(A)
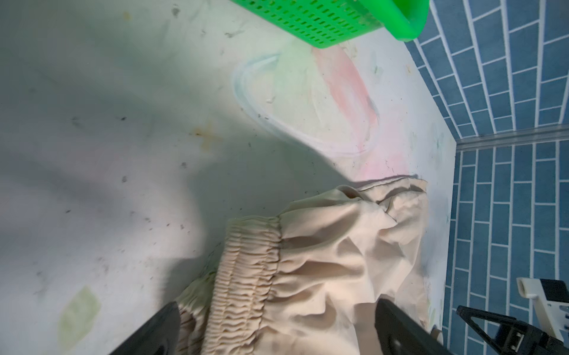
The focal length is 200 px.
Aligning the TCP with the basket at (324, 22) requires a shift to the right.
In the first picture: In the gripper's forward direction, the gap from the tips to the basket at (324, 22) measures 6 inches.
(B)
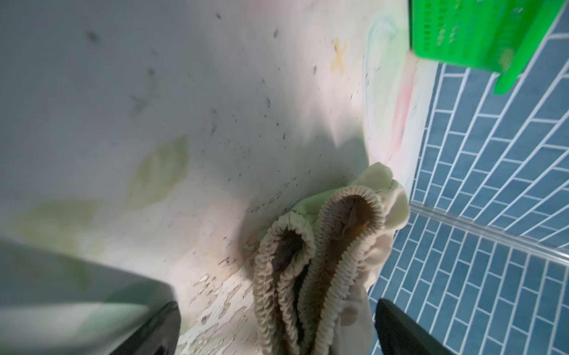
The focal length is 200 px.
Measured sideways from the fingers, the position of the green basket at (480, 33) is 7 inches right.
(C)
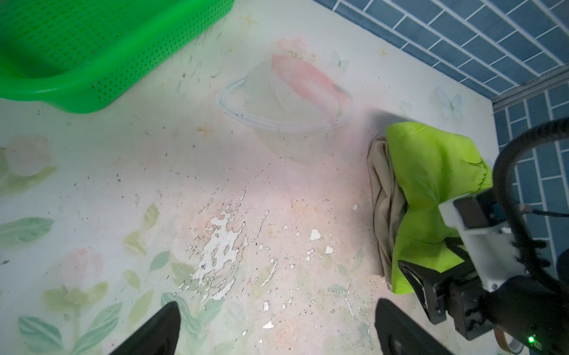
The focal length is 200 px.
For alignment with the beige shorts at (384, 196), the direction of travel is right.
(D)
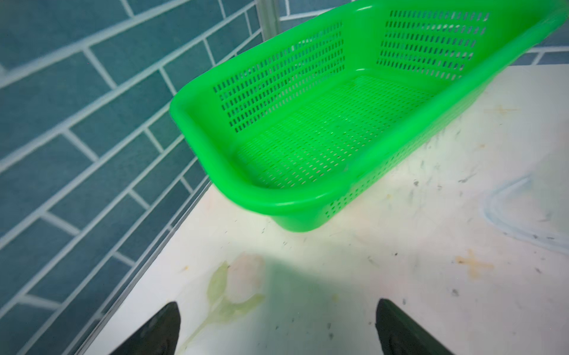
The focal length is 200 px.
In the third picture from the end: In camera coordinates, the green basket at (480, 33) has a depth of 7 inches.
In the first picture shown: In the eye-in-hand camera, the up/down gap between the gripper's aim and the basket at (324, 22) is 5 inches up.
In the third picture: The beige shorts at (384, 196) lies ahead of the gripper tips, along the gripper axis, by 11 inches.
